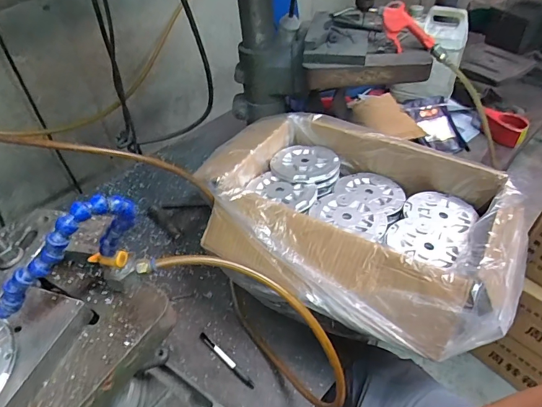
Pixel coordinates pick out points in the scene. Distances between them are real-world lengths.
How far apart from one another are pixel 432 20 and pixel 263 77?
1.661 feet

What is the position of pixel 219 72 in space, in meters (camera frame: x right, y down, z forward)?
(-0.175, -0.448, 1.402)

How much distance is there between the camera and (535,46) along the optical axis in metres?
1.614

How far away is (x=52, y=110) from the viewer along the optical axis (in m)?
1.104

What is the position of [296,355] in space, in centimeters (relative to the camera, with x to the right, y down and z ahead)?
(4.5, 26.6, 68.4)

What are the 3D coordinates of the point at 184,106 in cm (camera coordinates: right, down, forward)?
(-29.5, -33.4, 141.0)

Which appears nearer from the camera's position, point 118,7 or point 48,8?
point 48,8

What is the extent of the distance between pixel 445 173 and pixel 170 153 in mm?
778

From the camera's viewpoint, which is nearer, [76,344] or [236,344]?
[76,344]

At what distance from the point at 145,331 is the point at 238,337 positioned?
34.6cm

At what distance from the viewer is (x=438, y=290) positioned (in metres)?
0.526

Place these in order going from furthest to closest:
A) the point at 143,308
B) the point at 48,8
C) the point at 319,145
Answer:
the point at 48,8
the point at 319,145
the point at 143,308

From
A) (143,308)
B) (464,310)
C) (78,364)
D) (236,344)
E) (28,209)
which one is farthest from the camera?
(28,209)

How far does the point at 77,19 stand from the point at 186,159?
1.393ft

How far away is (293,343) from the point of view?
0.697 meters

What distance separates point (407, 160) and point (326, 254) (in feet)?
0.923

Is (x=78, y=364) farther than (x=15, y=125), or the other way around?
(x=15, y=125)

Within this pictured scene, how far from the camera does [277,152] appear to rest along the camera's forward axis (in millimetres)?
847

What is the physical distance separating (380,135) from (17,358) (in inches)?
25.90

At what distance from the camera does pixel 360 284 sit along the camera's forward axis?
1.873 ft

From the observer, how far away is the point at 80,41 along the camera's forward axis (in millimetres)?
1066

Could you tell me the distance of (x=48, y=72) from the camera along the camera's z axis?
106.0 cm

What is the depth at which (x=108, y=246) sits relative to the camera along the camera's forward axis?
1.289 feet
